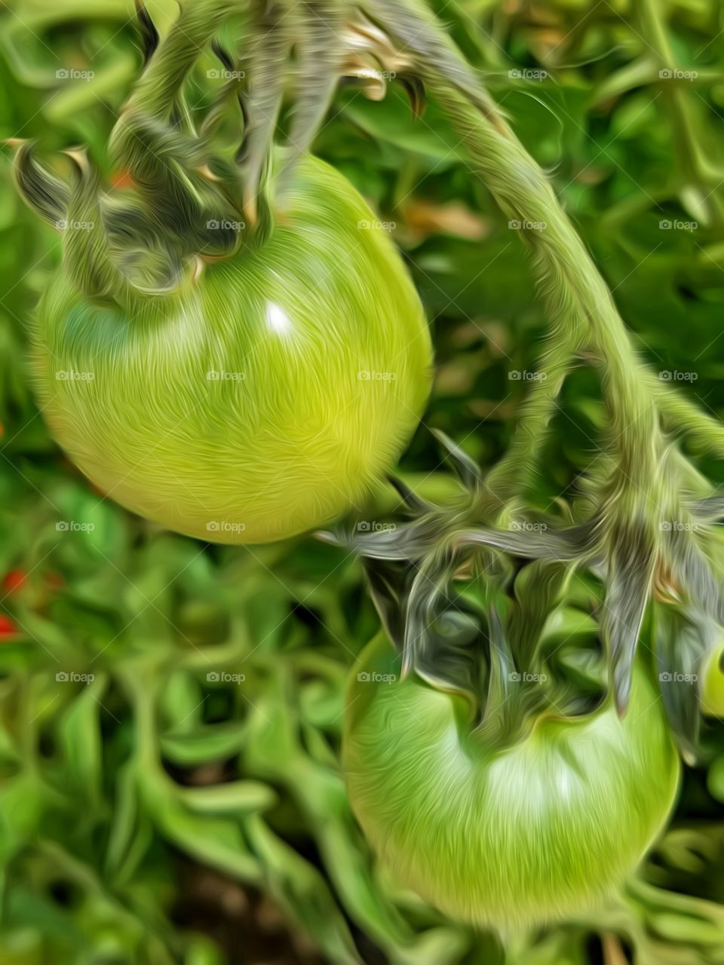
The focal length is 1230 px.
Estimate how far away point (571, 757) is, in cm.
19.7
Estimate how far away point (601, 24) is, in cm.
21.4
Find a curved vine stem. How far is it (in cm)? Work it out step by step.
Pixel: (562, 280)
Opposite edges: (435, 75), (650, 488)
Size in the image = √((650 - 435)² + (488 - 75)²) = 466 px
True size ≈ 7.4 cm
Distance from the camera = focal length × true size / size in the image = 1230 × 7.4 / 466 = 19.5 cm
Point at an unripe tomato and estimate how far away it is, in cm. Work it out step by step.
Pixel: (246, 375)
Opposite edges: (69, 452), (417, 302)
Size in the image = √((417 - 69)² + (452 - 302)²) = 379 px
True size ≈ 6.0 cm
Distance from the camera = focal length × true size / size in the image = 1230 × 6.0 / 379 = 19.5 cm
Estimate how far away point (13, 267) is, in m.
0.22
